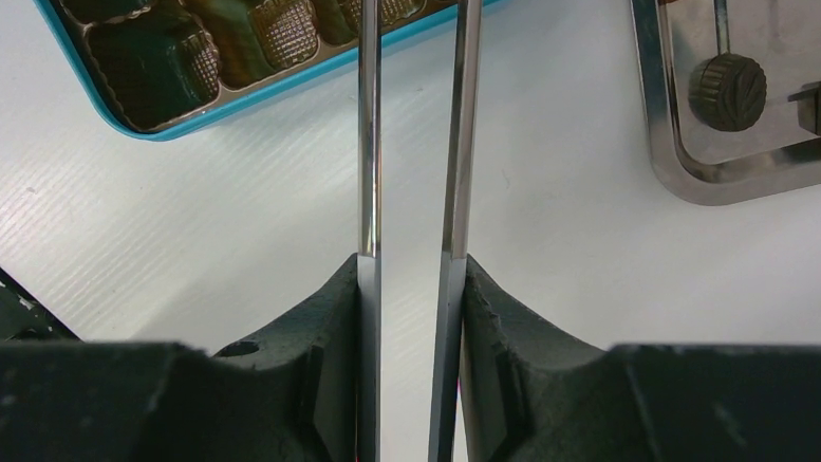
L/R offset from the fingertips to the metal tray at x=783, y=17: right by 170 mm
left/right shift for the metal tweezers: right by 11 mm
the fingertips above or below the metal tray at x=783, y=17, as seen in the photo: below
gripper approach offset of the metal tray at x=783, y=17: 118 mm
